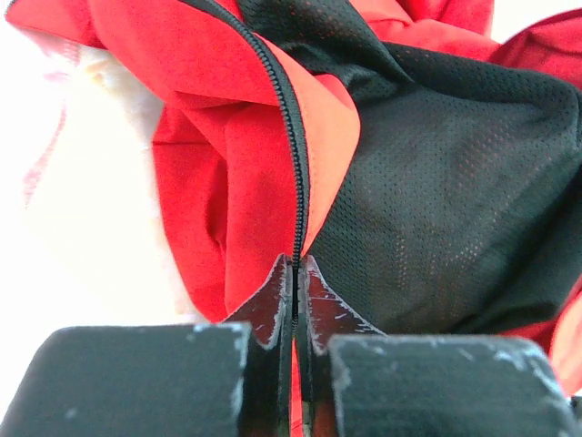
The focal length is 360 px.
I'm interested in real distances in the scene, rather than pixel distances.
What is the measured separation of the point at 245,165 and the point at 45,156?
13.0 centimetres

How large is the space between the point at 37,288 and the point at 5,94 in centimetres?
11.1

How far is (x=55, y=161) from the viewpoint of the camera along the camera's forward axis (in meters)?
0.21

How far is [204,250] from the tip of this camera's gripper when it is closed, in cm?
10.2

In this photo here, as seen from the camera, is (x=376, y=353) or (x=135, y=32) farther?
(x=135, y=32)

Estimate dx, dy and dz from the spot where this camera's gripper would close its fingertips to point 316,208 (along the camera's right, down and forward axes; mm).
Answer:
(6, -23, -24)

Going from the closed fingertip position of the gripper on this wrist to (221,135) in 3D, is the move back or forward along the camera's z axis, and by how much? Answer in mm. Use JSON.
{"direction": "forward", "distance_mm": 38}

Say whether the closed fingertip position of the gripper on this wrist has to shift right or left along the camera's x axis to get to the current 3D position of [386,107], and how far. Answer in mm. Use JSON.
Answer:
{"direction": "right", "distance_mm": 44}

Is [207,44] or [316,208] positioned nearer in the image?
[316,208]

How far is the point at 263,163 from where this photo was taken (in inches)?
6.45

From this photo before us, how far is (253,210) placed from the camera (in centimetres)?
17.0

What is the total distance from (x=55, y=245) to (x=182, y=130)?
3.99 inches

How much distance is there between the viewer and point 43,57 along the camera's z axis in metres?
0.21

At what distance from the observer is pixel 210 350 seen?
0.03 meters

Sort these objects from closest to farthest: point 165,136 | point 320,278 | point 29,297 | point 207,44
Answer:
point 320,278 → point 207,44 → point 29,297 → point 165,136

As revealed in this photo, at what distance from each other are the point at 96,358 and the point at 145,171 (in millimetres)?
229

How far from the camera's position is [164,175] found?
0.24 metres

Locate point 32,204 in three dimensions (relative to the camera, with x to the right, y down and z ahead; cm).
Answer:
(-15.1, -0.8, 20.1)

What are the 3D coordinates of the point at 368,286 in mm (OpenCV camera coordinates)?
(36, 33, 176)

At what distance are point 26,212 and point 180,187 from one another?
3.38 inches

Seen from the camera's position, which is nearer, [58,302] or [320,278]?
[320,278]

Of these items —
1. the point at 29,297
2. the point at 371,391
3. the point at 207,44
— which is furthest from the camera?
the point at 29,297

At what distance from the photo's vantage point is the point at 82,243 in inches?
8.39

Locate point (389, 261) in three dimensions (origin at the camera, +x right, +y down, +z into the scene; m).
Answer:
(0.046, 0.021, 0.172)

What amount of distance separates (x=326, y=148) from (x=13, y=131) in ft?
0.62

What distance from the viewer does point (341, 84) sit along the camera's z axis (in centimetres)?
15.8

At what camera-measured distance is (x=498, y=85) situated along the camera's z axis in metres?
0.16
